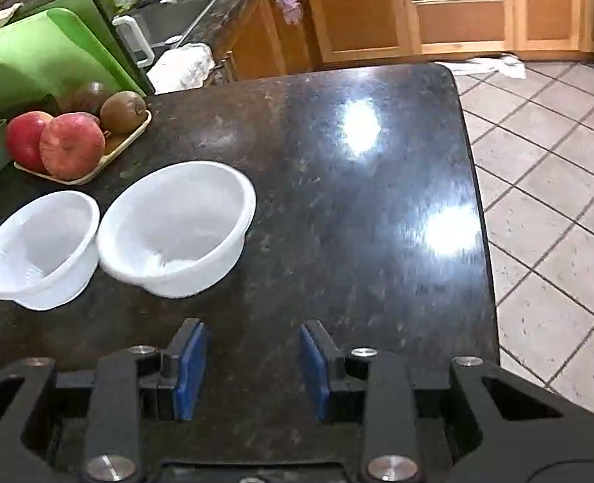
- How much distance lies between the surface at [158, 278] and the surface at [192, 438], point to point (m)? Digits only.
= 0.106
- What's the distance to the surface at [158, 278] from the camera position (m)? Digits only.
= 0.306
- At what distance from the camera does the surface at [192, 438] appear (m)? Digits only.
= 0.270
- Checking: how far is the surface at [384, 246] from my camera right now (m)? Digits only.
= 0.347
